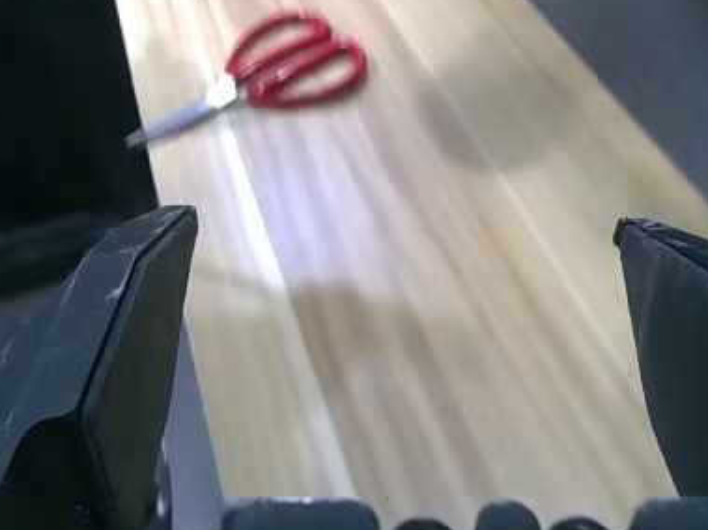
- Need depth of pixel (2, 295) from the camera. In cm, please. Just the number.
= 111.4
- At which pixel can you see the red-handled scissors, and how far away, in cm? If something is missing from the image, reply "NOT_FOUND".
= (275, 68), 49.9 centimetres
